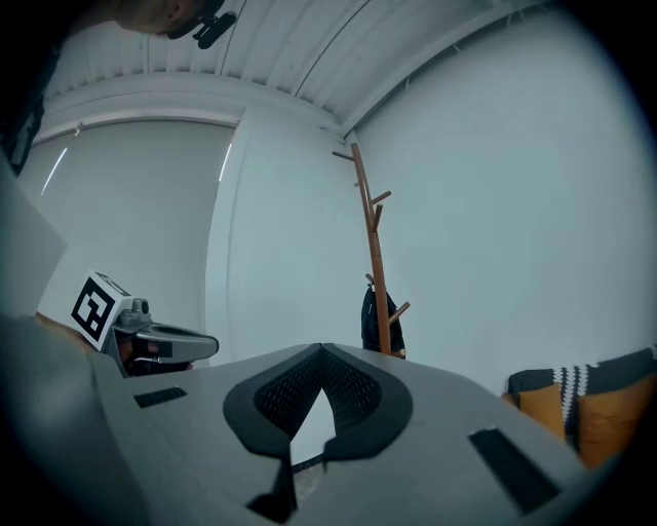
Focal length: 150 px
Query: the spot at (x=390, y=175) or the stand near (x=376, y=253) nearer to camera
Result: the stand near (x=376, y=253)
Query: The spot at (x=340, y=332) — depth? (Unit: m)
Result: around 0.893 metres
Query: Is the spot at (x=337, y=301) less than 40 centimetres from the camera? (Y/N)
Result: N
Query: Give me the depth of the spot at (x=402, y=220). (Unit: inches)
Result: around 36.6 inches
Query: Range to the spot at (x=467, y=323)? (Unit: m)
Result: around 0.597 metres
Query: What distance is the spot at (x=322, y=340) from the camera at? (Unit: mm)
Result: around 813 millimetres
